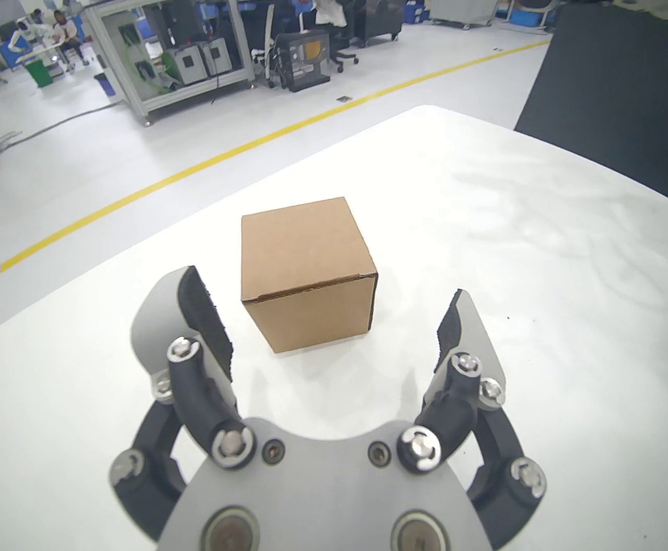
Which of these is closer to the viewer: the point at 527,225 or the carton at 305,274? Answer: It looks like the carton at 305,274 is nearer.
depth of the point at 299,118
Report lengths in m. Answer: Roughly 2.057 m.
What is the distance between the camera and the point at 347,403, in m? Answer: Somewhere near 0.179 m.
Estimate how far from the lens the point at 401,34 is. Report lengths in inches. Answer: Roughly 155.3 in.
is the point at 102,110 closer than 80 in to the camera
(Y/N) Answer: N
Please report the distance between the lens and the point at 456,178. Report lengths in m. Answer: I'd say 0.334 m.
